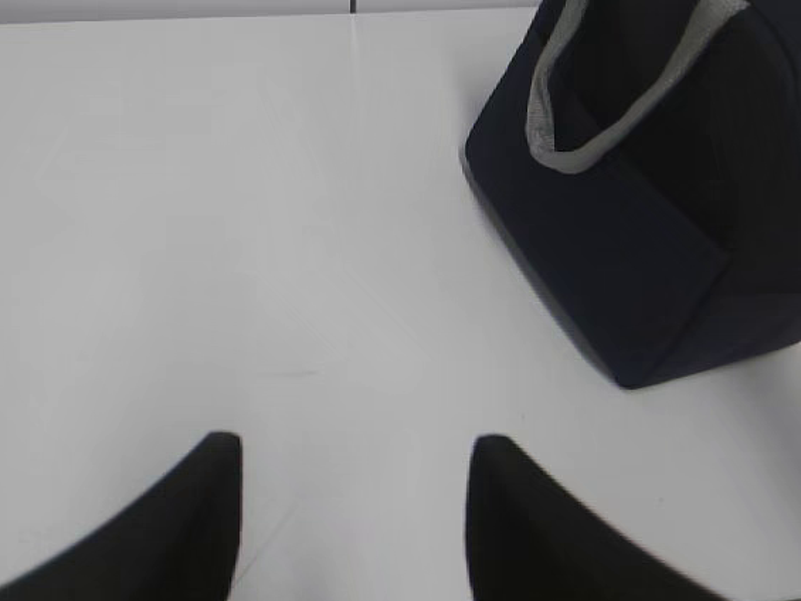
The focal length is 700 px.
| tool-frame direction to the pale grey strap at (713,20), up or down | Up |
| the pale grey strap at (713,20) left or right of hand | Right |
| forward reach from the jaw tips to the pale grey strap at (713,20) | 23 cm |
